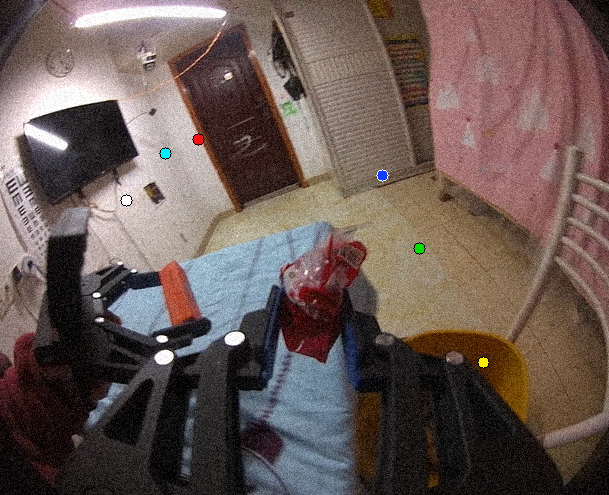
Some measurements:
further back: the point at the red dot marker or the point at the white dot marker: The point at the red dot marker
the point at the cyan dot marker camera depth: 1.89 m
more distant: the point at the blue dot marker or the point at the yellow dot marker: The point at the blue dot marker
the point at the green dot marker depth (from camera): 1.26 m
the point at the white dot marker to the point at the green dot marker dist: 1.95 m
